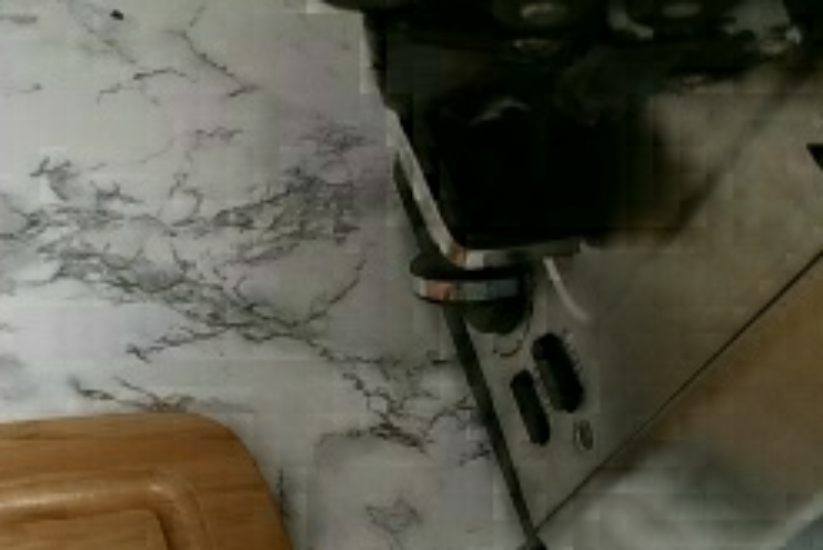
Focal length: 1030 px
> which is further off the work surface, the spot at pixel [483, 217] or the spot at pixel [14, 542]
It's the spot at pixel [483, 217].
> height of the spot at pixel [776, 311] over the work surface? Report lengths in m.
Its height is 0.122 m.
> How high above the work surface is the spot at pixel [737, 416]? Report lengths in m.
Its height is 0.101 m.
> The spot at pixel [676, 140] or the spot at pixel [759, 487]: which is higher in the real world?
The spot at pixel [676, 140] is higher.
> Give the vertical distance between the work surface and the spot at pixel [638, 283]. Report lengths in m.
Its height is 0.098 m.
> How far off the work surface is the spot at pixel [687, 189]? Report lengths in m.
Its height is 0.120 m.
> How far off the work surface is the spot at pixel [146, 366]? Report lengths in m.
Its height is 0.000 m.
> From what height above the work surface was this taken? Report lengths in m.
It's 0.236 m up.
